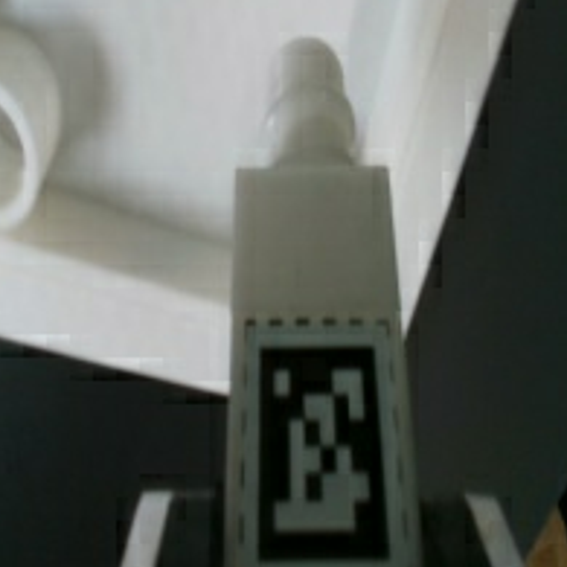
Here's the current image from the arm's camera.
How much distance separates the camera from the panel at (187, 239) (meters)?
Somewhere near 0.194 m.
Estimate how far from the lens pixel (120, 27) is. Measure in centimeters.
Estimated at 16.9 cm.
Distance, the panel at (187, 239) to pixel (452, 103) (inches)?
4.3 in or so.
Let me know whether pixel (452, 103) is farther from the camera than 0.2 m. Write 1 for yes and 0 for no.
0
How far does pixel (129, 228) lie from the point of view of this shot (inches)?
That's 7.5 in.
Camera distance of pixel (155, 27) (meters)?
Depth: 0.170 m.
